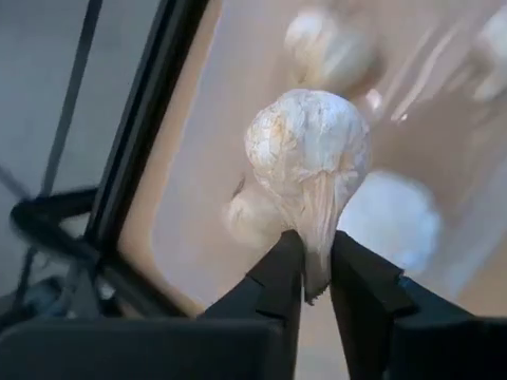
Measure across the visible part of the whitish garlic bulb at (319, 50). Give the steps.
Actual size ~ 5.5 cm
Edges: (287, 30), (363, 78)
Size in the image = sqrt((363 - 287)**2 + (78 - 30)**2) = 90 px
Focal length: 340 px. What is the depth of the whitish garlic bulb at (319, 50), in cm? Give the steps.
Distance from the camera = focal length * actual size / size in the image = 340 * 5.5 / 90 = 20.8 cm
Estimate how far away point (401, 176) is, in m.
0.196
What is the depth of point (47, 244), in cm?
26.9
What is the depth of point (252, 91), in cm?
22.1
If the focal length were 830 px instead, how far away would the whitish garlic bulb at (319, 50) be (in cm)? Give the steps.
Distance from the camera = focal length * actual size / size in the image = 830 * 5.5 / 90 = 50.7 cm
